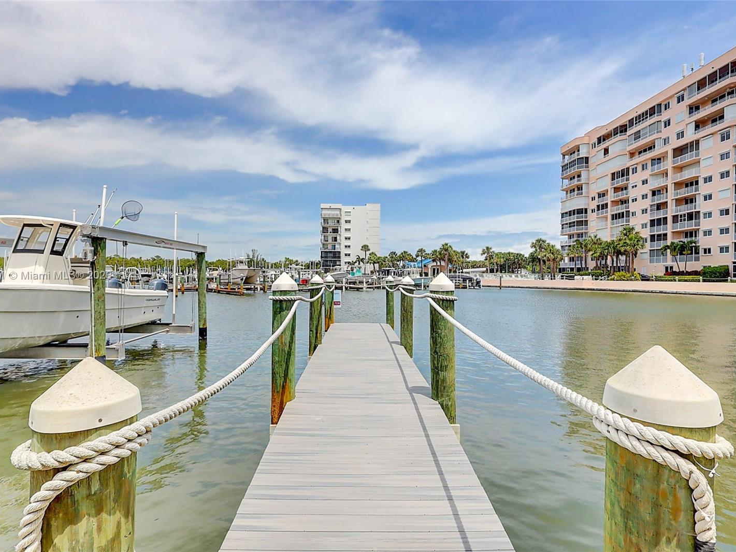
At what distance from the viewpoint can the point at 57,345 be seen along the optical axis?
11.1 m

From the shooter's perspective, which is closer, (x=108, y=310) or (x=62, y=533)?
(x=62, y=533)

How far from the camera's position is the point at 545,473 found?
18.1 ft

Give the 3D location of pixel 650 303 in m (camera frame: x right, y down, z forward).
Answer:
(23.40, 2.26, 35.11)

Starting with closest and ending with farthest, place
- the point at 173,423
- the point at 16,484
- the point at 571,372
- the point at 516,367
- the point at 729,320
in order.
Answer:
the point at 516,367, the point at 16,484, the point at 173,423, the point at 571,372, the point at 729,320

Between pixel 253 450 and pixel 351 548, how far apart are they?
4030mm

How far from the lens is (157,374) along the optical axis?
11.2m

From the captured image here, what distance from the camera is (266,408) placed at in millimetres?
8049

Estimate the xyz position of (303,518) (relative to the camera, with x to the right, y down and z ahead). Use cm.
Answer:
(-45, 167, 287)

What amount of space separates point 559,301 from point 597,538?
39.8 m

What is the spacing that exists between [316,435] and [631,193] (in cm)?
7077

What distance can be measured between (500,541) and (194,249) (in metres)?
14.4

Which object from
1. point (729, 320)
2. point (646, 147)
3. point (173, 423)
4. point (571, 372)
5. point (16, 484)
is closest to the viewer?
point (16, 484)

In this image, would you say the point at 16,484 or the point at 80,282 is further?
the point at 80,282

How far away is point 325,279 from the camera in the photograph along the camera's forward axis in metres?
12.4

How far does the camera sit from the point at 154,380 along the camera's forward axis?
1055cm

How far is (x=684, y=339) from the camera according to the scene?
16773 millimetres

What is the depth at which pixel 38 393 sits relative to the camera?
905 centimetres

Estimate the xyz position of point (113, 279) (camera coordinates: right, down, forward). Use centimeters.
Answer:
(-863, 12, 1400)

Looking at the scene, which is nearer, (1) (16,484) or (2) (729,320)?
(1) (16,484)

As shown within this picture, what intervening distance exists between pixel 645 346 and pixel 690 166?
5053cm

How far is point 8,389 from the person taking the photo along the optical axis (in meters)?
9.44

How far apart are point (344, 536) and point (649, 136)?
70300mm
